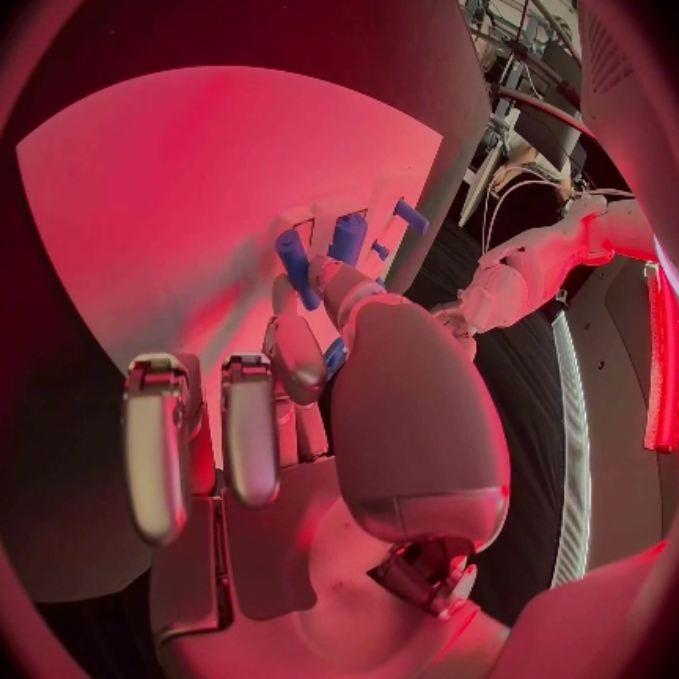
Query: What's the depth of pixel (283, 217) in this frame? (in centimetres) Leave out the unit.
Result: 11.8
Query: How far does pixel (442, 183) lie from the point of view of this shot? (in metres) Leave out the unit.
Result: 0.374
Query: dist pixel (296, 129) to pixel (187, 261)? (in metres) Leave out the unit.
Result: 0.080
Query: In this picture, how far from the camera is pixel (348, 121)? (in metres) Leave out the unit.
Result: 0.113
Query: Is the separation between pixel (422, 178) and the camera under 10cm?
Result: Nope.
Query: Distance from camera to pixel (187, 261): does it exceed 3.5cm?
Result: Yep.
